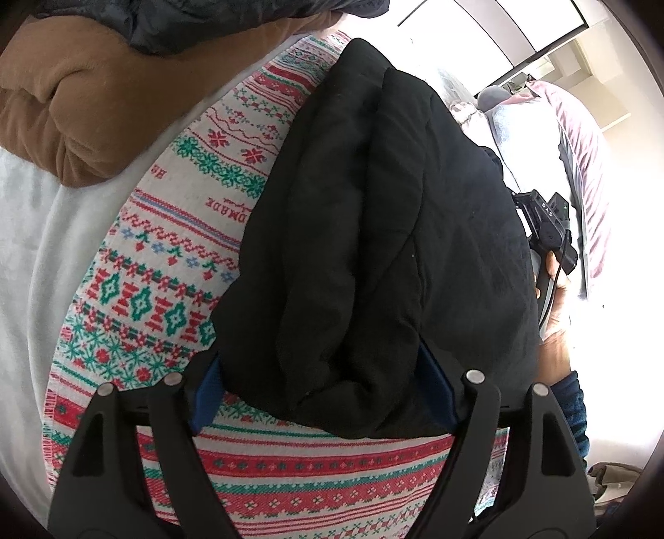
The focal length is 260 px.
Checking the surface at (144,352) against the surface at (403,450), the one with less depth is the surface at (144,352).
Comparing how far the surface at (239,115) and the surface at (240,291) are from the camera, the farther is the surface at (239,115).
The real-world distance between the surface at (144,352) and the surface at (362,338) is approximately 11 cm.
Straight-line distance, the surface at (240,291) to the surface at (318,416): 6 cm.
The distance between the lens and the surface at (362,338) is 9 cm.
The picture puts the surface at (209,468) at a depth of 9 cm.
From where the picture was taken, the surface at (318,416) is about 8 cm away.
